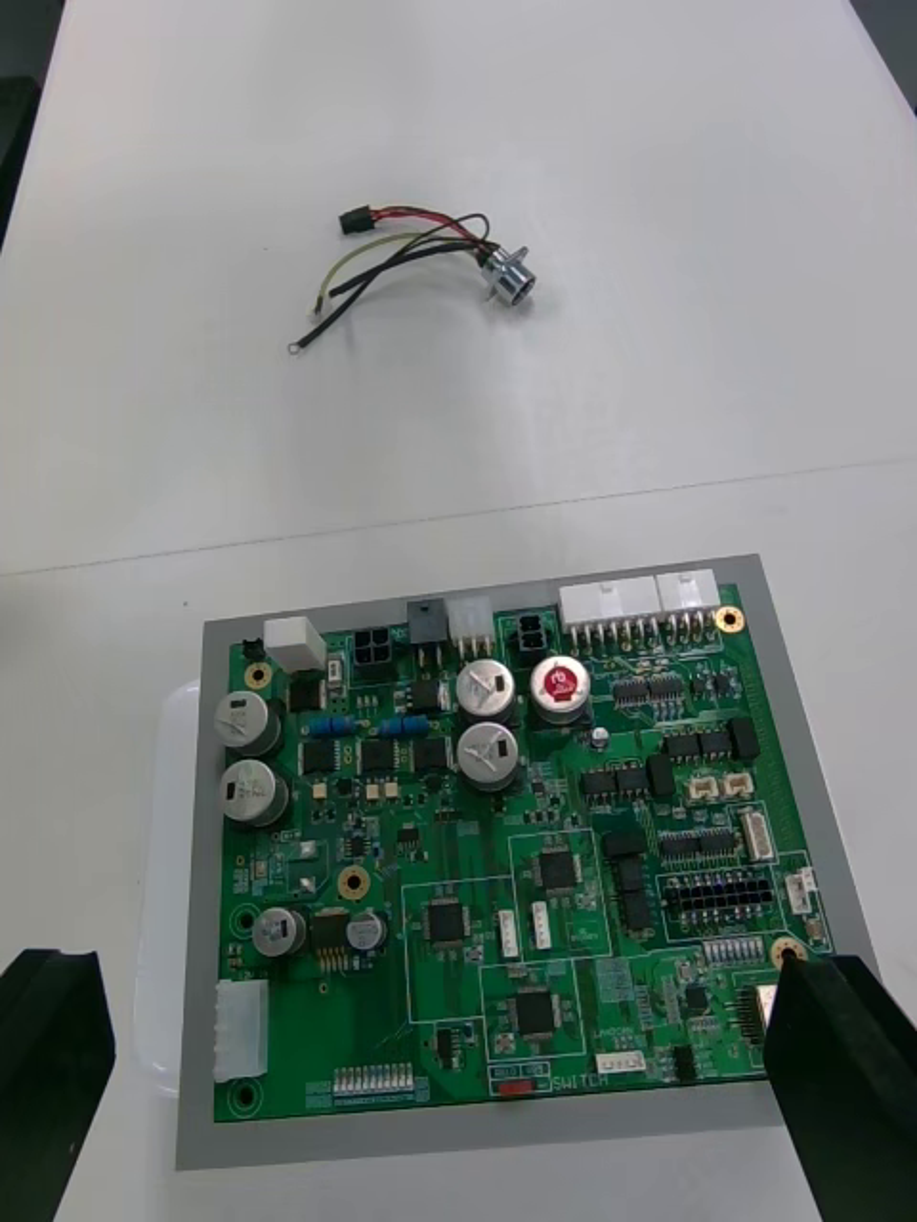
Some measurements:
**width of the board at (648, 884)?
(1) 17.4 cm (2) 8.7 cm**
(1)

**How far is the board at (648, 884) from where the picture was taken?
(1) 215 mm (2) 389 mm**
(1)

